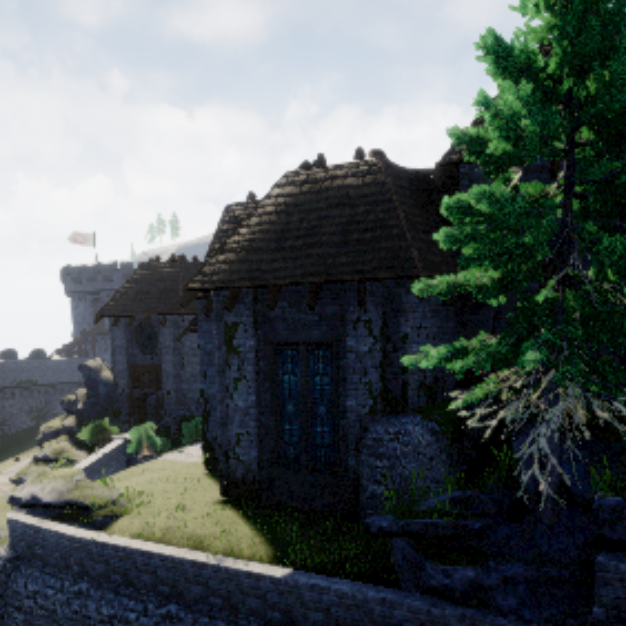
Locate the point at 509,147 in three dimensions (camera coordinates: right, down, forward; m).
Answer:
(2.96, -2.37, 11.20)

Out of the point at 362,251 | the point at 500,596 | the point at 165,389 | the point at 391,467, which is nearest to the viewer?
the point at 500,596

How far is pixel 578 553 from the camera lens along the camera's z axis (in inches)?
431

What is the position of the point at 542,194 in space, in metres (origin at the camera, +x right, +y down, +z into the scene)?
(3.57, -1.74, 11.42)

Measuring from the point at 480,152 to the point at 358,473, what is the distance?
8604 mm

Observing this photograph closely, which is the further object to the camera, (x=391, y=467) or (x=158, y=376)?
(x=158, y=376)

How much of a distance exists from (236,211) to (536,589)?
17447mm

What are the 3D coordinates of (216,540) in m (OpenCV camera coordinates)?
(-2.25, 5.36, 15.98)

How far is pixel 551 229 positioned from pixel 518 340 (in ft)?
5.98

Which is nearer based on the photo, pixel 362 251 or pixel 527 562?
pixel 527 562

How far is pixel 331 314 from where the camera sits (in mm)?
18081

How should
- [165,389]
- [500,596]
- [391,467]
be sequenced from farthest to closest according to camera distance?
[165,389]
[391,467]
[500,596]

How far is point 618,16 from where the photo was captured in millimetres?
10691

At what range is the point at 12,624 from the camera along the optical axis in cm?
1703

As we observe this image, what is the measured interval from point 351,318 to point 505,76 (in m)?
7.12

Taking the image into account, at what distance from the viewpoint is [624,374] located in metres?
11.5

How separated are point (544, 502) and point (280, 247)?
10.2 meters

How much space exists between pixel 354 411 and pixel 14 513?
31.9 ft

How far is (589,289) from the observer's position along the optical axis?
11.4 meters

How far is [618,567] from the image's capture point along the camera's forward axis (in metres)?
9.96

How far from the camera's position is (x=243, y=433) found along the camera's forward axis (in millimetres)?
19289

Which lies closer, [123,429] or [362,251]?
[362,251]

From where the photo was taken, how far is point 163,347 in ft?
136
